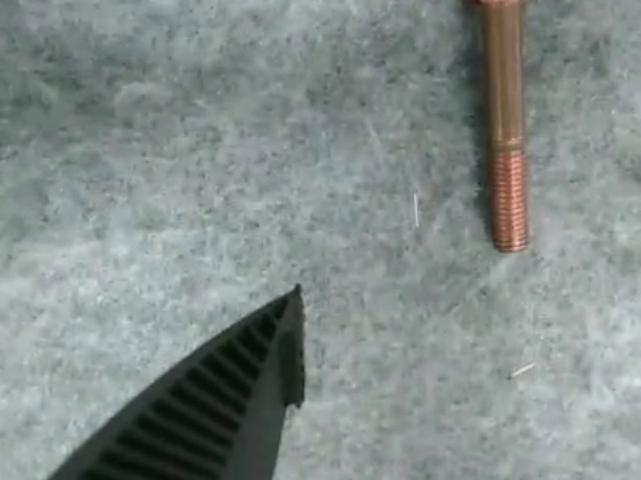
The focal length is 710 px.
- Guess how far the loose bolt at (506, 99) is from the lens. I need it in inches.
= 7.0
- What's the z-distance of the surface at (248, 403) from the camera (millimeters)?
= 106
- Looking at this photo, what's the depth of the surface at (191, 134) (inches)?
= 7.1
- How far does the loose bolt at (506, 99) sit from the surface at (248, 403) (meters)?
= 0.111
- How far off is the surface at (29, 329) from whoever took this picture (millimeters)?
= 182
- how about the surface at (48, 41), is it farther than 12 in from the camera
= No
